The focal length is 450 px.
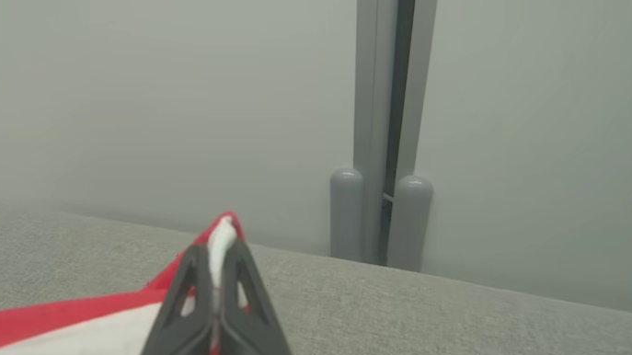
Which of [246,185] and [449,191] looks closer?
[449,191]

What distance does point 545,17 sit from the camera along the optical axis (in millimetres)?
430

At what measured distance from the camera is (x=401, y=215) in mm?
561

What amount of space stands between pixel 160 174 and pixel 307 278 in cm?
45.0

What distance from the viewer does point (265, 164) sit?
1.901ft

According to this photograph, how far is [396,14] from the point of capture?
46.6 cm

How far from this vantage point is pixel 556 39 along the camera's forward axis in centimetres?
43.7

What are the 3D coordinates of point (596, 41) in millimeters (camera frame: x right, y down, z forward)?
(221, -108, 431)

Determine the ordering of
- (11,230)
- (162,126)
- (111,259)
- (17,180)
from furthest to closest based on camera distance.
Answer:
1. (17,180)
2. (162,126)
3. (11,230)
4. (111,259)

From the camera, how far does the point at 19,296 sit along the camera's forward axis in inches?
8.61

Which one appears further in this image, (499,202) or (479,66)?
(499,202)

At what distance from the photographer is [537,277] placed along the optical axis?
22.48 inches

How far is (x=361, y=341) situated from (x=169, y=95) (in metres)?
0.443

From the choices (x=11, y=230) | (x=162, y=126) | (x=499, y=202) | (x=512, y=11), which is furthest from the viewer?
(x=162, y=126)

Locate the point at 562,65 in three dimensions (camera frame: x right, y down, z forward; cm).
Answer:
(20.3, -9.3, 44.6)

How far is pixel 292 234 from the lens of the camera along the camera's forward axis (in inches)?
24.86

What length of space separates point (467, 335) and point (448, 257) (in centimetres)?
38.8

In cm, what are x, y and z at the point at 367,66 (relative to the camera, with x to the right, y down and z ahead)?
(4.8, -11.0, 48.8)

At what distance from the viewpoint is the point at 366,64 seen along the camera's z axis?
48.8 centimetres

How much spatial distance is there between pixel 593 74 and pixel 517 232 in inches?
6.98

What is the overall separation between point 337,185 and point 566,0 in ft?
0.882

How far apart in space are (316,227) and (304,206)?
0.036m

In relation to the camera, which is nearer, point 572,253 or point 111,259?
point 111,259
